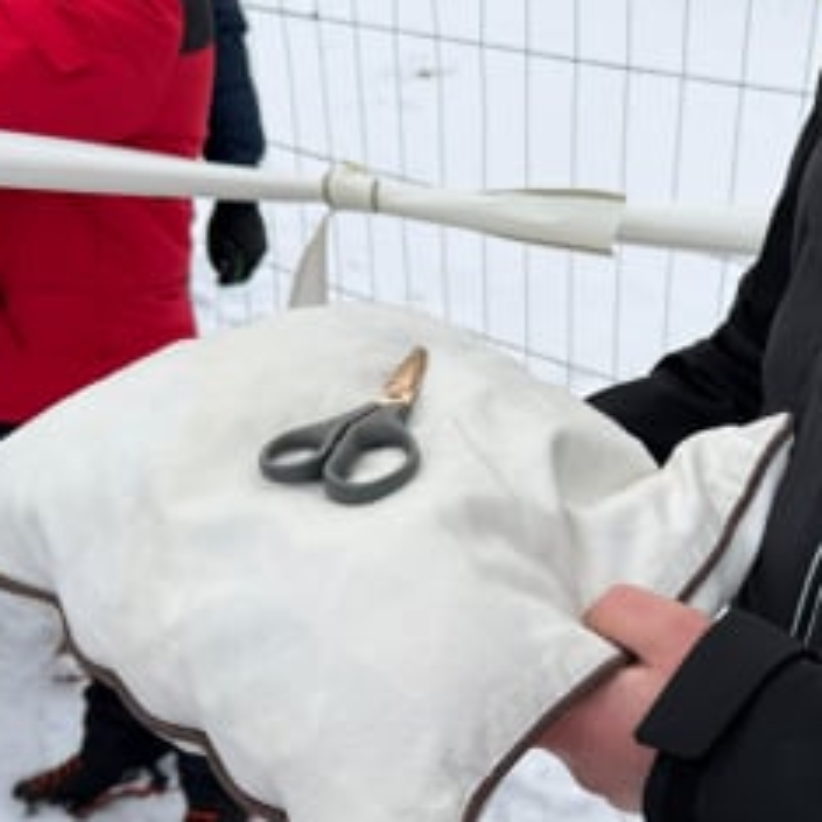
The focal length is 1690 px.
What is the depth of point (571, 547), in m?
0.96
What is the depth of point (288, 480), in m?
0.96
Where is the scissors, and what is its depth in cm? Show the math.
Position in the image: (355, 442)
Edges: (278, 480), (424, 376)
Apparent size = sqrt((424 - 278)^2 + (480 - 376)^2) = 179 px
Actual size ≈ 10.4 cm
Distance = focal length * actual size / apparent size = 1690 * 10.4 / 179 = 98.2 cm
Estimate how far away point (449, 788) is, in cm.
86.4
